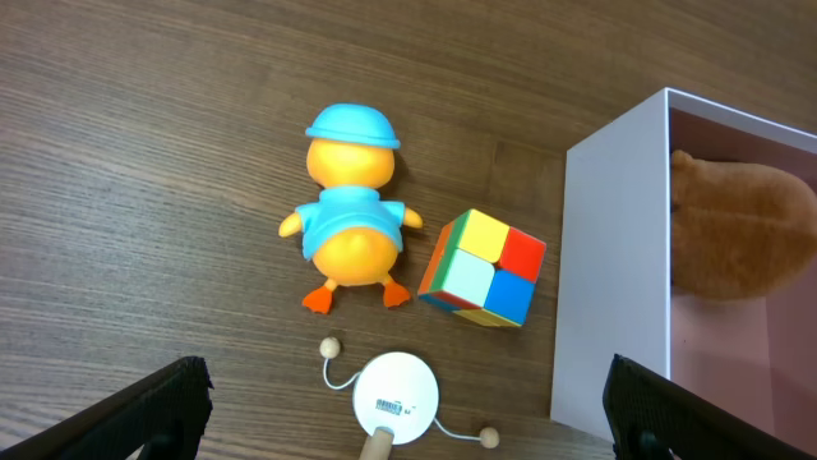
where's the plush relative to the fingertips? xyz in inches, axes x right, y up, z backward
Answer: (8.2, 1.9, -6.2)
